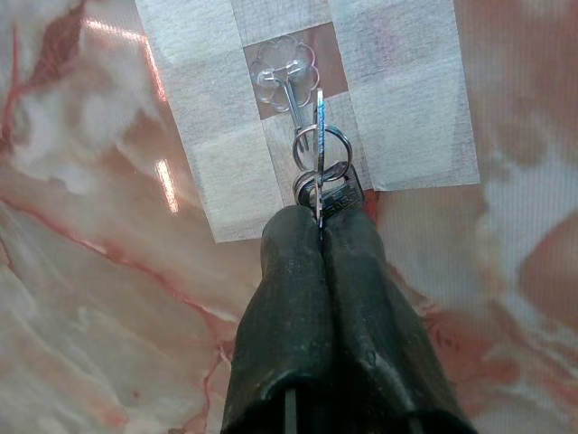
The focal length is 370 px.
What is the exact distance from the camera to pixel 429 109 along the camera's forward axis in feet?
0.388

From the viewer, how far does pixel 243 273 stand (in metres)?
0.160

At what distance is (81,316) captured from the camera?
197mm

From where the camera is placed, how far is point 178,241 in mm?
162

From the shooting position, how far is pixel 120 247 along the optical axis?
0.172 meters

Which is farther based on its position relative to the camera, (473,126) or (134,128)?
(134,128)

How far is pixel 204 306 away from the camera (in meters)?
0.173

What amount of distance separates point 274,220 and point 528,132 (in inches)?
3.34

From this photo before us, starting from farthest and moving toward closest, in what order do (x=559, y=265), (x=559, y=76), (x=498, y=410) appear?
(x=498, y=410), (x=559, y=265), (x=559, y=76)

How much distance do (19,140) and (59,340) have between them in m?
0.117

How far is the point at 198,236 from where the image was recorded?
6.24 inches

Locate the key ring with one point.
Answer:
(320, 150)

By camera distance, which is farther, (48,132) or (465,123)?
(48,132)

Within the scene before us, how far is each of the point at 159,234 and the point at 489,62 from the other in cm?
14.3

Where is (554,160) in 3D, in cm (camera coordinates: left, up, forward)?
(-8.2, 1.9, 11.6)

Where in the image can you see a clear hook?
[286, 70]

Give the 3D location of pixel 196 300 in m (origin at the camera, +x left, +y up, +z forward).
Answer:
(0.048, -0.039, 0.173)

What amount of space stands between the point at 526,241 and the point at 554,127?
39mm

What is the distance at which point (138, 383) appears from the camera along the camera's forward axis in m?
0.207
